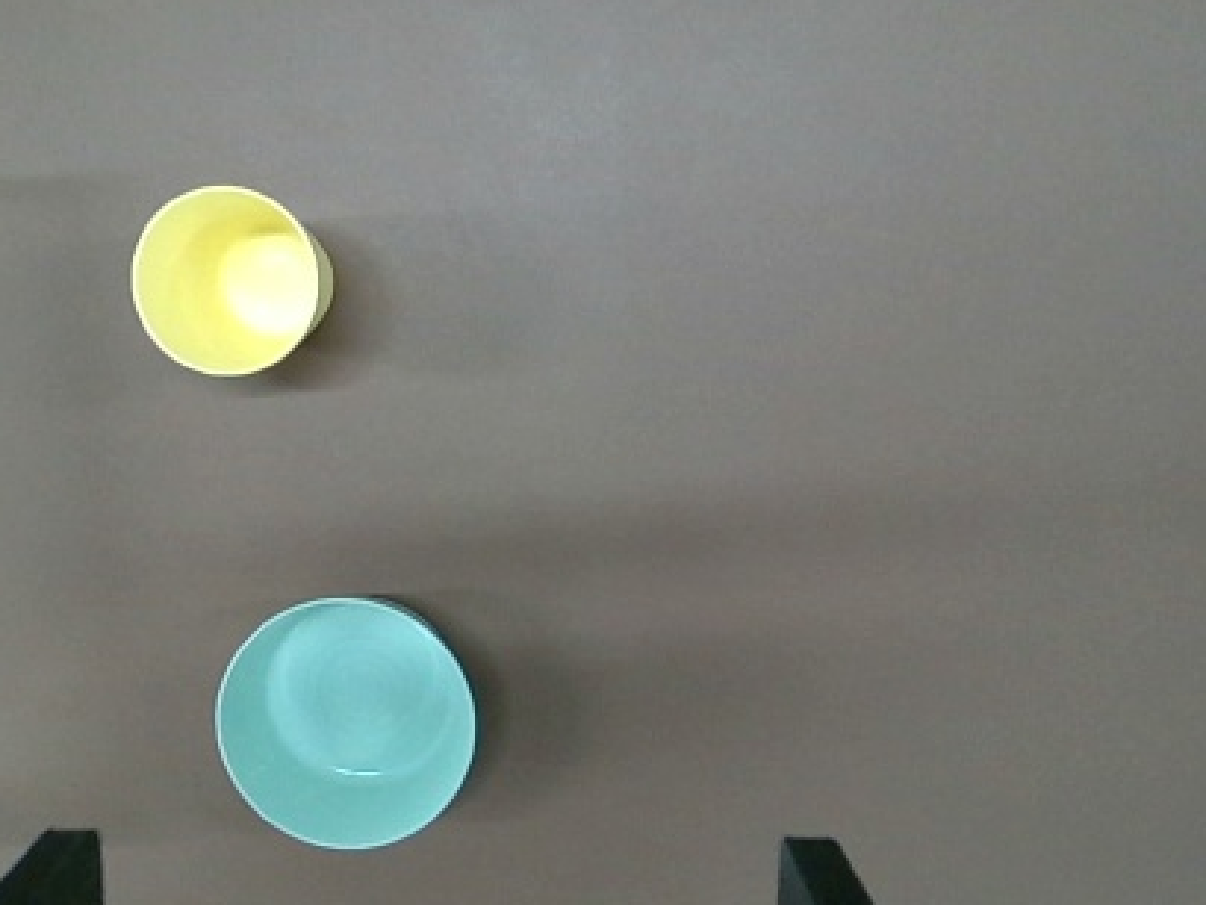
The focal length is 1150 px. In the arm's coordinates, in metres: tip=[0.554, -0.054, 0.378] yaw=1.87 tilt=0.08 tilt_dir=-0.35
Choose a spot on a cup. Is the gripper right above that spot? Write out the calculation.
Cup: pixel (225, 278)
Where the gripper would land: (536, 431)
Error right in the image ≈ -0.142 m
Error up in the image ≈ 0.075 m
Image right, in the arm's axes = (cos(yaw), sin(yaw)) = (cos(1.87), sin(1.87)) = (-0.295, 0.956)
Image up, in the arm's axes = (-sin(yaw), cos(yaw)) = (-0.956, -0.295)
Move = error right × image right + error up × image up = -0.142 × (-0.295, 0.956) + 0.075 × (-0.956, -0.295) = (-0.030, -0.158) m
New position = tip + move = (0.554, -0.054) + (-0.030, -0.158) = (0.524, -0.212) m
Distance to move = √((-0.030)² + (-0.158)²) = 0.161 m
Lined up (within 0.02 m)? 0.161 ≥ 0.02, so no
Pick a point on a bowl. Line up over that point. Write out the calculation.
Bowl: pixel (337, 723)
Where the gripper would land: (536, 431)
Error right in the image ≈ -0.102 m
Error up in the image ≈ -0.148 m
Image right, in the arm's axes = (cos(yaw), sin(yaw)) = (cos(1.87), sin(1.87)) = (-0.295, 0.956)
Image up, in the arm's axes = (-sin(yaw), cos(yaw)) = (-0.956, -0.295)
Move = error right × image right + error up × image up = -0.102 × (-0.295, 0.956) + (-0.148) × (-0.956, -0.295) = (0.172, -0.054) m
New position = tip + move = (0.554, -0.054) + (0.172, -0.054) = (0.726, -0.108) m
Distance to move = √(0.172² + (-0.054)²) = 0.180 m
Already lined up (within 0.02 m)? 0.180 ≥ 0.02, so no
